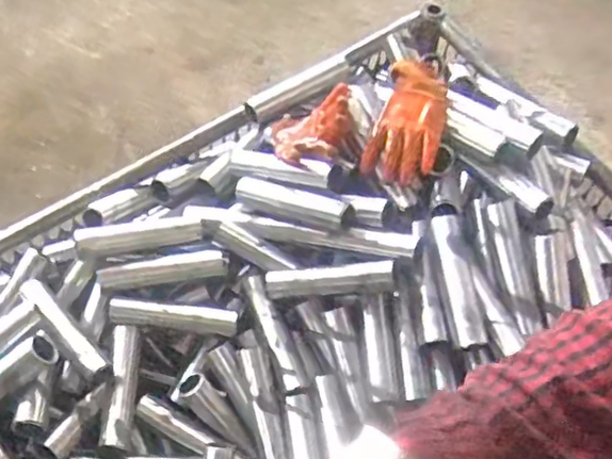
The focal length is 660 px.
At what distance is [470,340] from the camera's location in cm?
94.9

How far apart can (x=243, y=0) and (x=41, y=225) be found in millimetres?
1772

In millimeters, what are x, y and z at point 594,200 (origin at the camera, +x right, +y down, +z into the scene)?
(527, -44, 1286)

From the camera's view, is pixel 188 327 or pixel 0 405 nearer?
pixel 0 405

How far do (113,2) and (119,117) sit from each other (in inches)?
26.10

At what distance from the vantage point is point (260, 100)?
123.8 cm

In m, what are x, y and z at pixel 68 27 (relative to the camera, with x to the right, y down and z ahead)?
(-0.875, -0.723, 2.521)

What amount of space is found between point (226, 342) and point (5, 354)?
32.7 centimetres

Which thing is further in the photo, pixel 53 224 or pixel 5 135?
pixel 5 135

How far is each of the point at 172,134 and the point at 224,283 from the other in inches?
44.14

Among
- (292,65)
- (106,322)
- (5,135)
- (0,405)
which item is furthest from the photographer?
(292,65)

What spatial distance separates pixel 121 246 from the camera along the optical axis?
105.4cm

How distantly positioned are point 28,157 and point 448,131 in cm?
155.5

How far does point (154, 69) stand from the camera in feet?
7.46

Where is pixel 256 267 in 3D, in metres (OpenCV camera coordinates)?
(-0.084, 0.067, 1.092)

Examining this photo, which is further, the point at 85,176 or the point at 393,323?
the point at 85,176

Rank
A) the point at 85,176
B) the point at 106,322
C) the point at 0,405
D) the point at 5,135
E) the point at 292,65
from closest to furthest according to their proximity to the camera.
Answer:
the point at 0,405 → the point at 106,322 → the point at 85,176 → the point at 5,135 → the point at 292,65

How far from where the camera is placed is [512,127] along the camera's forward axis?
3.579 ft

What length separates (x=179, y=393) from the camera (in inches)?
39.67

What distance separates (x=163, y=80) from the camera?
89.16 inches

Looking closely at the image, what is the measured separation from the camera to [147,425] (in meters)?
0.97

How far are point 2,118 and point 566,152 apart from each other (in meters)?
1.71

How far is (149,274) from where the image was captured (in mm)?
1057
